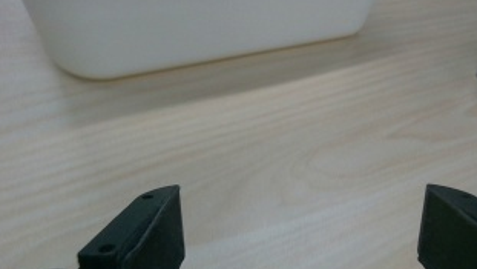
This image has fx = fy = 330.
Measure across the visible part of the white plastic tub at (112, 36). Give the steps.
Real size ≈ 22.5 cm
Opposite edges: (42, 36), (344, 36)
Size in pixels = 344 - 42 = 302 px
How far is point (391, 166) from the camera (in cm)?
22.3
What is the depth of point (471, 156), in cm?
24.4
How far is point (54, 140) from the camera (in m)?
0.188
